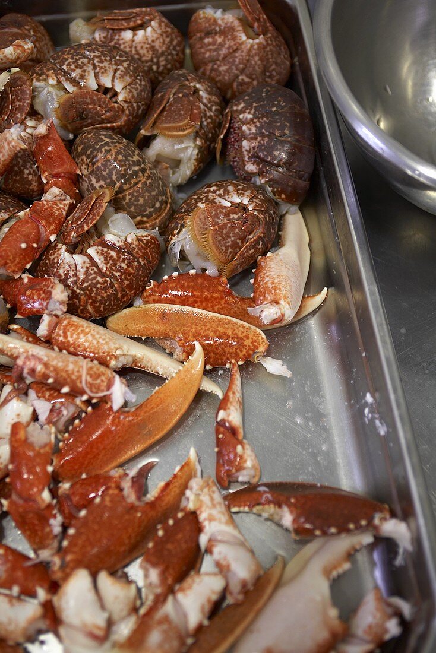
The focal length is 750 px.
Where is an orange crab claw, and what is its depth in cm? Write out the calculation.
Location: (217, 297)
Opposite edges: (145, 287), (318, 307)
Size in pixels = √((318 - 145)² + (307 - 287)²) = 174 px
Actual size ≈ 10.7 cm
Distance = focal length × actual size / size in pixels = 750 × 10.7 / 174 = 46.1 cm
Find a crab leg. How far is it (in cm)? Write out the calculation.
Location: (109, 347)
Opposite edges: (40, 322), (221, 392)
Size in pixels = √((221 - 40)² + (392 - 322)²) = 194 px
Actual size ≈ 11.3 cm
Distance = focal length × actual size / size in pixels = 750 × 11.3 / 194 = 43.7 cm
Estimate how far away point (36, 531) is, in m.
0.384
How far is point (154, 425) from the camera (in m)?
0.431
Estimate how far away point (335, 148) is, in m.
0.473
